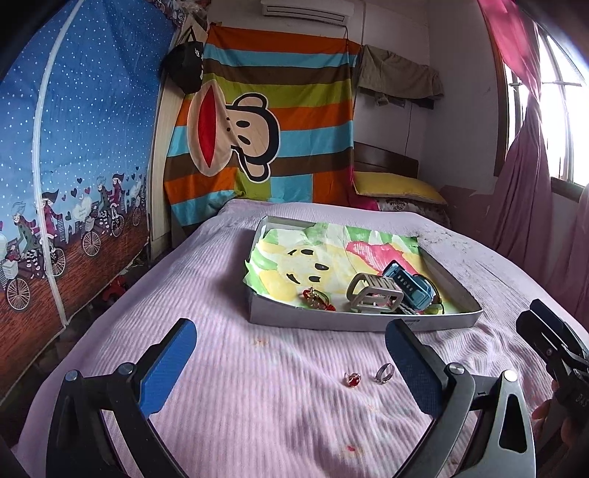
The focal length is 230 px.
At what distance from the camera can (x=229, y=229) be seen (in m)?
0.415

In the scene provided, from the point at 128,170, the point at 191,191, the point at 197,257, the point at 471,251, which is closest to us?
the point at 197,257

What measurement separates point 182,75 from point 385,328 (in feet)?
4.628

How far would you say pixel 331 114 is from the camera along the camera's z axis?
1.409 metres

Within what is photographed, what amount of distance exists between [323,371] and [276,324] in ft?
0.220

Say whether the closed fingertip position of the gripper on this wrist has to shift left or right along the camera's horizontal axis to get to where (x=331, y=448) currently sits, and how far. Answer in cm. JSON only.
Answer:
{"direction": "right", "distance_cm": 2.7}

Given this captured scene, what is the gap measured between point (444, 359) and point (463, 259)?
35.1cm

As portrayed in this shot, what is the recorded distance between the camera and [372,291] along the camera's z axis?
0.732 feet

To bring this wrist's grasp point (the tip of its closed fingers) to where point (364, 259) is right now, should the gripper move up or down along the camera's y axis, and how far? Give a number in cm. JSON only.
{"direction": "up", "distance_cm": 3.0}

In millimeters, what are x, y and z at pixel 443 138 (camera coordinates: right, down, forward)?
(1229, -949, 1333)

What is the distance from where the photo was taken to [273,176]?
4.812ft

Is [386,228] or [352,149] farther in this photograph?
[352,149]

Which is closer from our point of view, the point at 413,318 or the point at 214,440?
the point at 214,440

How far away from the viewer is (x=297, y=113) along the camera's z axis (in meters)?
1.422

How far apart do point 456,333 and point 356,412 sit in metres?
0.207

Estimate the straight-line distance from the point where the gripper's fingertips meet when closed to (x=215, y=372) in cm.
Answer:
7.4

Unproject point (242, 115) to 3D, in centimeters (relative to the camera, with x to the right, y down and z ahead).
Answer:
(-33.5, -96.2, 131.0)

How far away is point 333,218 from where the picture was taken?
57.1cm

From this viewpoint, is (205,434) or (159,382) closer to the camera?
(159,382)

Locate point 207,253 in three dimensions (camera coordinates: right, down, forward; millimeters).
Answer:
(-115, -4, 299)

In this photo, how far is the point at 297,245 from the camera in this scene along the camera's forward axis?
0.393 meters

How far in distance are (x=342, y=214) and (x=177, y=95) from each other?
4.198 ft

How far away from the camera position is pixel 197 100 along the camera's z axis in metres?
1.128

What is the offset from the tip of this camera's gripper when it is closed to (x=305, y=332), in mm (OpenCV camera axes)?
(15, 44, 92)

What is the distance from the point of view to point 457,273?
38.3cm

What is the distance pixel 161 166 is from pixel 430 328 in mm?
1446

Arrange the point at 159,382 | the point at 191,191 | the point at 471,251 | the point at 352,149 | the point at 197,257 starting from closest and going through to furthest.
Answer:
the point at 159,382, the point at 197,257, the point at 471,251, the point at 191,191, the point at 352,149
